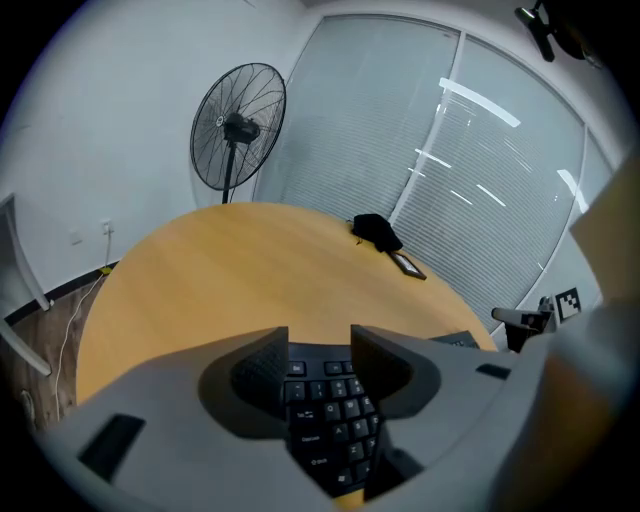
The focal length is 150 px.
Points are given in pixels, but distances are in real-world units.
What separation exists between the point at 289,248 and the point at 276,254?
4.3 centimetres

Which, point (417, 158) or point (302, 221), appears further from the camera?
point (417, 158)

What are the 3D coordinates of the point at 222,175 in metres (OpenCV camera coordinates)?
(-0.607, -0.492, 0.768)

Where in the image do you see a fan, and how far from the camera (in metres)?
(237,129), 0.616 metres

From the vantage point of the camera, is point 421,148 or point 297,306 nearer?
point 297,306

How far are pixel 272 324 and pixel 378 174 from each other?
34.16 inches

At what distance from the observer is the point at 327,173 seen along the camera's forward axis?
0.858 metres

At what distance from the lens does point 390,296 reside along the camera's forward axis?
12.55 inches

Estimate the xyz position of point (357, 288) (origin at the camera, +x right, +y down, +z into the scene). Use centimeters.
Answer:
(7.4, 6.8, 30.0)

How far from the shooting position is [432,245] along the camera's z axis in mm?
730

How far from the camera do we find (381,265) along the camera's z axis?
447 millimetres

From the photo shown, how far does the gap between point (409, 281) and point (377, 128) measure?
815 millimetres

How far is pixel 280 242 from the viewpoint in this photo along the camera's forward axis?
33.9cm

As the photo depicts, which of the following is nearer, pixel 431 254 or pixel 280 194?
pixel 431 254

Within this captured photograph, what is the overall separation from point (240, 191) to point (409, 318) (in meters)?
1.296

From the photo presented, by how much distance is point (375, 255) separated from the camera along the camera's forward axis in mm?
496

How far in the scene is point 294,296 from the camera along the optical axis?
21.9cm

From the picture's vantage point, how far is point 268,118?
72.0 cm
